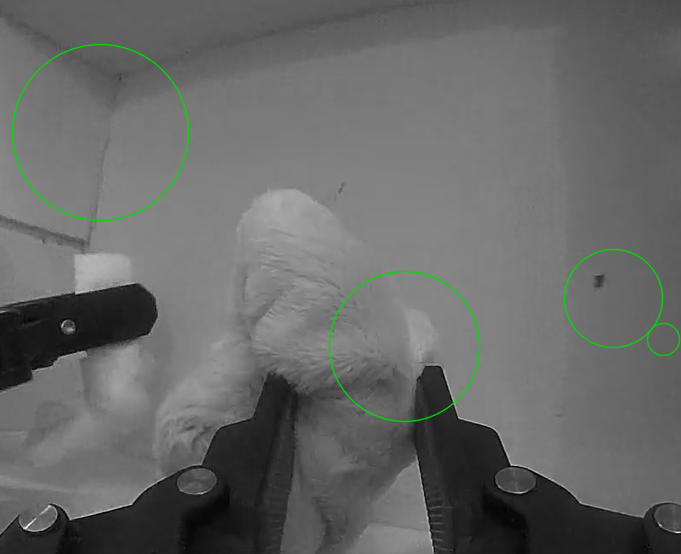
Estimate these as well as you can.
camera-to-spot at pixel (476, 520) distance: 7.4 cm
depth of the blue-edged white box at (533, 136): 17.9 cm
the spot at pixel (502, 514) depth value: 7.4 cm
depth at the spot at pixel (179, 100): 26.6 cm
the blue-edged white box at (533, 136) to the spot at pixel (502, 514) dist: 14.5 cm
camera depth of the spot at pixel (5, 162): 22.9 cm
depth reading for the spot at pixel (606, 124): 16.7 cm
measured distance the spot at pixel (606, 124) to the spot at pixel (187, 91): 21.0 cm
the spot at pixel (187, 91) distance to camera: 26.5 cm
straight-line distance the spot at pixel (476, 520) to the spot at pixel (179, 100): 25.8 cm
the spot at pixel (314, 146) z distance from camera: 22.0 cm
